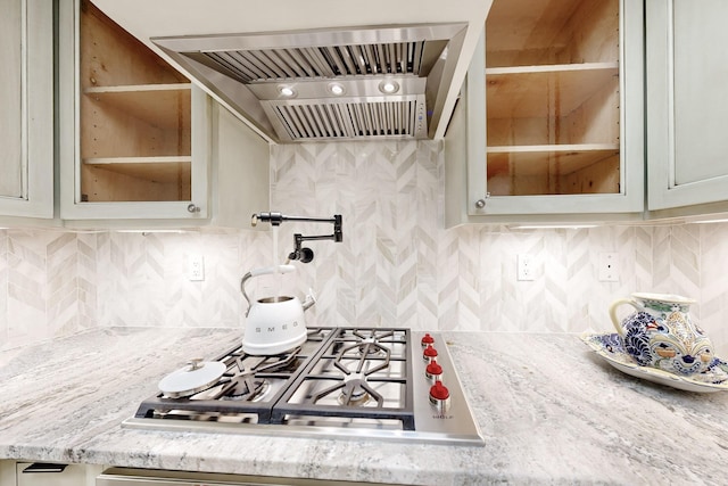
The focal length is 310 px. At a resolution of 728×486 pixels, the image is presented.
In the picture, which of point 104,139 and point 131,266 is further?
point 131,266

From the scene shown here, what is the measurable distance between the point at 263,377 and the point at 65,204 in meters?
0.87

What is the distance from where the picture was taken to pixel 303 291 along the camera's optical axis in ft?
4.25

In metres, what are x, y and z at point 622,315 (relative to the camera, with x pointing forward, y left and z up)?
(1.18, -1.00, -0.28)

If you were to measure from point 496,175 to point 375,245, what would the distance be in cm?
54

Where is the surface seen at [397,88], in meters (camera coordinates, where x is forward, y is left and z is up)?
(0.86, -0.09, 0.44)

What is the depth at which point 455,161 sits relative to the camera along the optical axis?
3.31 ft

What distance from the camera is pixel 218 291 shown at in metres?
1.31

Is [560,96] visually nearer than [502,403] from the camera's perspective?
No

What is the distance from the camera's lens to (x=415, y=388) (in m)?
0.76

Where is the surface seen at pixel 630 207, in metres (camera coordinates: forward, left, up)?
(0.86, -0.75, 0.10)

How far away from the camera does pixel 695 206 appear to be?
738 millimetres

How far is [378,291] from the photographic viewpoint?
1269 mm

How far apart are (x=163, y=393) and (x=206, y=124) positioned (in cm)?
75

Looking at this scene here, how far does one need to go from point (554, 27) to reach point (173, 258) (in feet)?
5.34

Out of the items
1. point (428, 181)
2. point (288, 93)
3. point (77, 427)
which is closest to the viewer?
point (77, 427)

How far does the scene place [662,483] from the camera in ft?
1.57

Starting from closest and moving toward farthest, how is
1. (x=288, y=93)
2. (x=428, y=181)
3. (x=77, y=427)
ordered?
(x=77, y=427) < (x=288, y=93) < (x=428, y=181)

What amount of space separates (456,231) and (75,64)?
1437 mm

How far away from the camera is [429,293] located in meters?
1.25

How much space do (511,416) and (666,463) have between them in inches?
9.5

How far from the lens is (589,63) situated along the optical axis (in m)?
0.91
